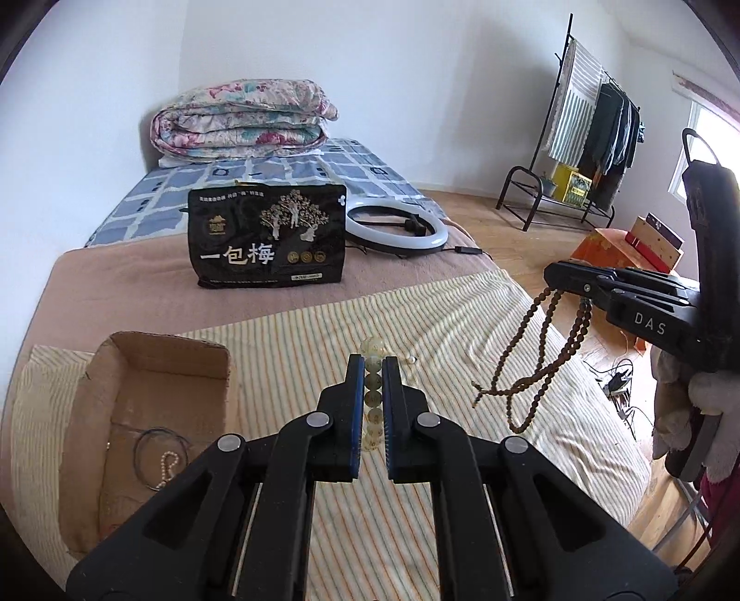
[request] Depth to the surface at x=386, y=50, please.
(A) 24.1 centimeters (B) 52.9 centimeters (C) 116.0 centimeters
[reply] C
[request] Which is at a greater distance from the camera, the surface at x=458, y=275 or the surface at x=297, y=95?
(A) the surface at x=458, y=275 (B) the surface at x=297, y=95
[reply] B
[request] Between the surface at x=300, y=149 and the surface at x=386, y=85, which is further from where the shot was taken?
(A) the surface at x=300, y=149 (B) the surface at x=386, y=85
[reply] B
[request] Which is farther from the spot the photo was taken from, the surface at x=289, y=356 or the surface at x=416, y=85?
(A) the surface at x=416, y=85 (B) the surface at x=289, y=356
[reply] A
[request] Distance of the surface at x=386, y=50 relative to the surface at x=289, y=356?
(A) 165.5 centimeters (B) 107.3 centimeters
[reply] A
[request] How far is the surface at x=297, y=95 away from the surface at x=386, y=85?
(A) 116.0 centimeters (B) 75.8 centimeters
[reply] B
